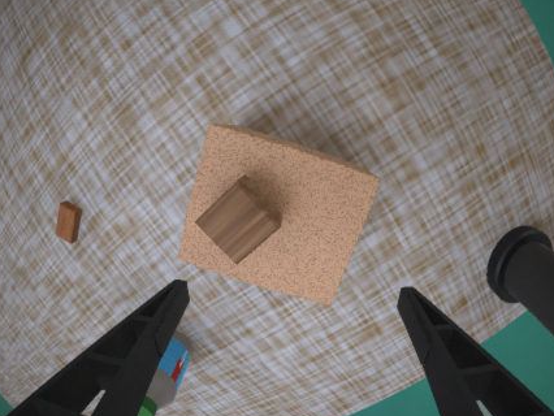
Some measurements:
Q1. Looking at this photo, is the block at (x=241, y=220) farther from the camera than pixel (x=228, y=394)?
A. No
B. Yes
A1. A

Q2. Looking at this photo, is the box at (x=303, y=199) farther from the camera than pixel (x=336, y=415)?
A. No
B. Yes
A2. A

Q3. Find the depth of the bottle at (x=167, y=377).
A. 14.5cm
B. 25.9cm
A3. B

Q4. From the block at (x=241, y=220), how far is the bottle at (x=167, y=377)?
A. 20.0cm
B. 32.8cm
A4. A

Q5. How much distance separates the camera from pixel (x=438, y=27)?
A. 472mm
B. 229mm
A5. B

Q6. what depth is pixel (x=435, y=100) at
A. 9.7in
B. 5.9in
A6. A

